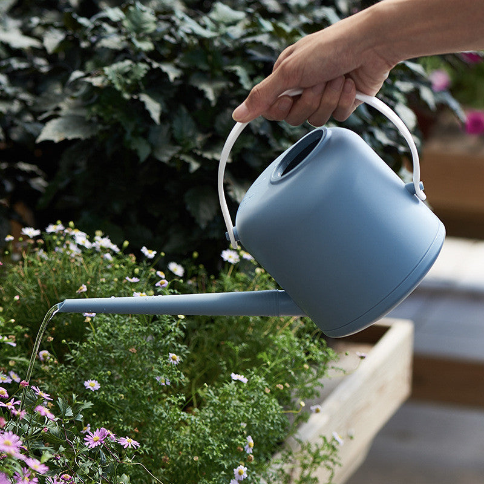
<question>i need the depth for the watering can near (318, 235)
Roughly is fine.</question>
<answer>The depth is 34 inches.</answer>
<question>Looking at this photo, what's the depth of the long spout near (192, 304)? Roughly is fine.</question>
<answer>Approximately 35 inches.</answer>
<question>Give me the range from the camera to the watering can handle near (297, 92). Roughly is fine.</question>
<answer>36 inches.</answer>
